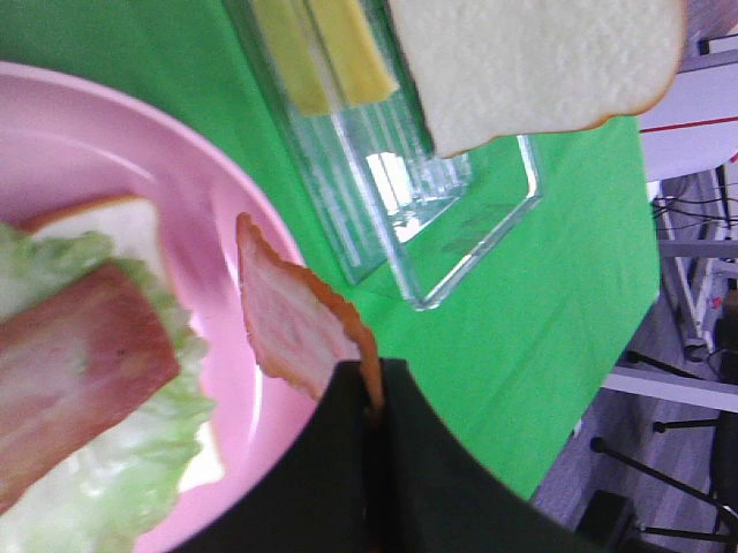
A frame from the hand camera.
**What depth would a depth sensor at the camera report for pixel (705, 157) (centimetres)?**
155.7 cm

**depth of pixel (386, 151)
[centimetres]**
30.9 cm

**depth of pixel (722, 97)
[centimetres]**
146.6 cm

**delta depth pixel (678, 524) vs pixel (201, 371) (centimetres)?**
264.5 cm

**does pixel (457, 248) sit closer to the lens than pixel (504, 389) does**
yes

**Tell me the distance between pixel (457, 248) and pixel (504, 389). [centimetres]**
14.7 cm

